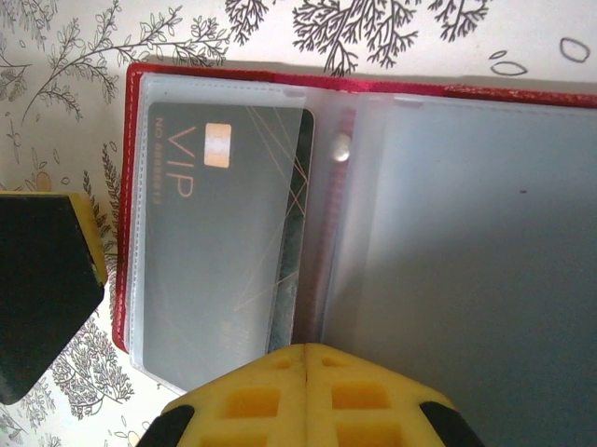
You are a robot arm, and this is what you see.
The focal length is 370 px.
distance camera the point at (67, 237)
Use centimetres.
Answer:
Looks like 10.7 cm.
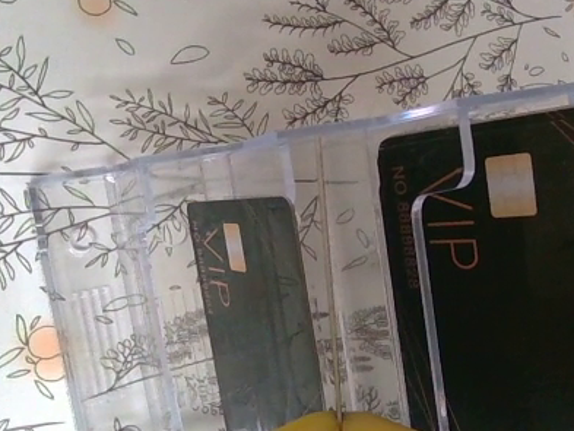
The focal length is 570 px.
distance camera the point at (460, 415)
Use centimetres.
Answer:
Looks like 11.3 cm.
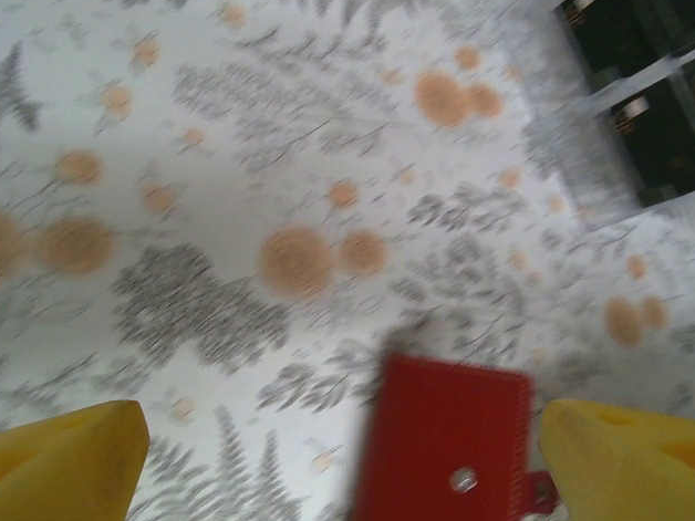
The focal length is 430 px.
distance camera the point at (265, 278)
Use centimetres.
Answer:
Looks like 23.0 cm.
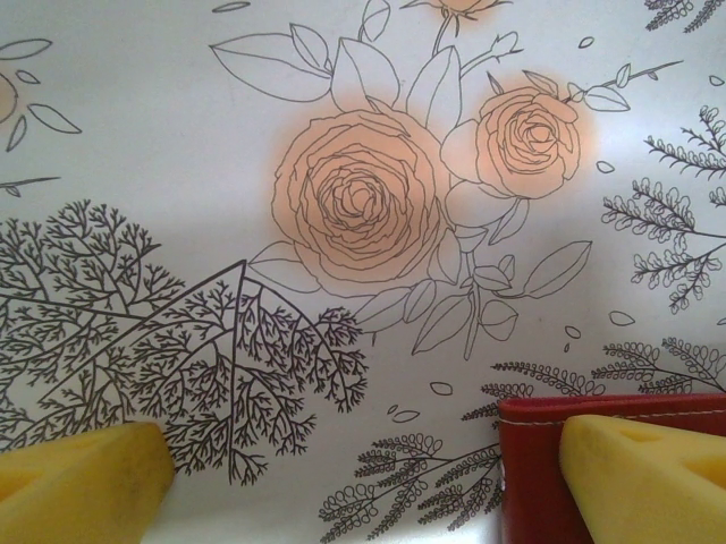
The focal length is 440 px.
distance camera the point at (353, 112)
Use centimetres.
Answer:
Looks like 9.7 cm.
